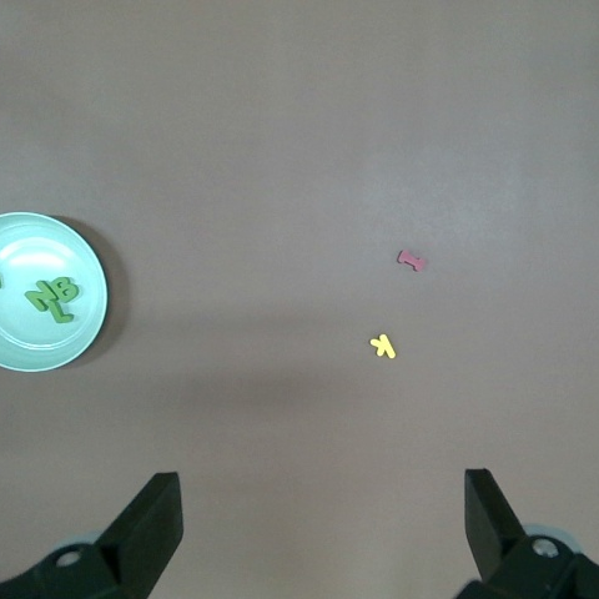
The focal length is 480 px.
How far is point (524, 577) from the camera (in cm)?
9.4
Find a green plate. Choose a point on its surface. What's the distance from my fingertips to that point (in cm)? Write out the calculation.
Where the fingertips would meet: at (324, 477), depth ≈ 16.4 cm
Green plate: at (10, 327), depth ≈ 58.4 cm
Ahead = object depth - fingertip depth = 58.4 - 16.4 = 42.0 cm
Right of the fingertips ≈ -41.1 cm
Down from the fingertips ≈ -2.8 cm
Total distance = √(ahead² + right² + down²) = √(42.0² + (-41.1)² + (-2.8)²) = 58.8 cm
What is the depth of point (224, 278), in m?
0.58
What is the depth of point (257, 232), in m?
0.58
